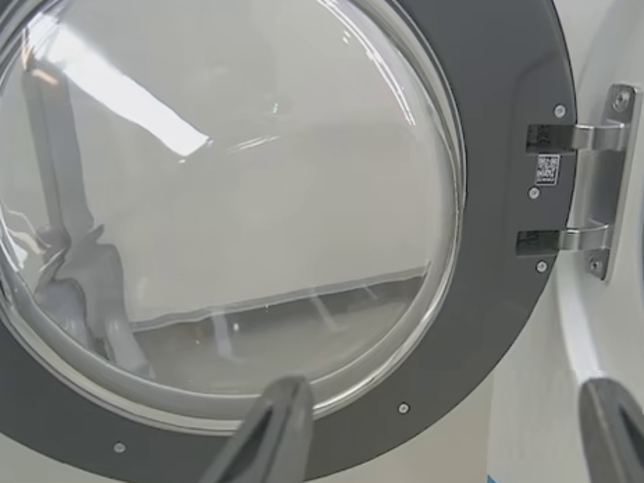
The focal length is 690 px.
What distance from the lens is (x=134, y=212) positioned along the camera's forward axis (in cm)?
41.2

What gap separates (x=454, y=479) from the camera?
3.028 ft

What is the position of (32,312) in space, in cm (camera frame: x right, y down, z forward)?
(-16.7, 4.3, 42.0)

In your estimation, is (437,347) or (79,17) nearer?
(79,17)

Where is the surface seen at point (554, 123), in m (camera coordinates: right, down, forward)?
(0.162, -0.083, 0.479)

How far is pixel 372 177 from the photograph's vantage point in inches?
16.00

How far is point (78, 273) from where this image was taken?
0.418 m

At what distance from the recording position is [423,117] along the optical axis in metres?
0.397

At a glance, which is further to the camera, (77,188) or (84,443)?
(84,443)

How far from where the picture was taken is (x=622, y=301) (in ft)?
1.655

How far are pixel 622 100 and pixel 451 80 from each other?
0.138 meters

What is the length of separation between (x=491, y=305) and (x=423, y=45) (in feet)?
0.618

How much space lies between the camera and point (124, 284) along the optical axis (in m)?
0.422

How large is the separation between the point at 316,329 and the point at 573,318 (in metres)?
0.238

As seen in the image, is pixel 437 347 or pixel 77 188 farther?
pixel 437 347

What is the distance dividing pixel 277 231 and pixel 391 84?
0.345 feet

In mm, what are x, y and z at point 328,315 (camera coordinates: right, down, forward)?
(5, 46, 432)

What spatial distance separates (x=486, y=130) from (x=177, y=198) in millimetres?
207

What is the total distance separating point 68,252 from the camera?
1.364 feet

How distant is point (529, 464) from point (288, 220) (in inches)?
13.97

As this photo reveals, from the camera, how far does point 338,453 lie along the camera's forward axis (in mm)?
514
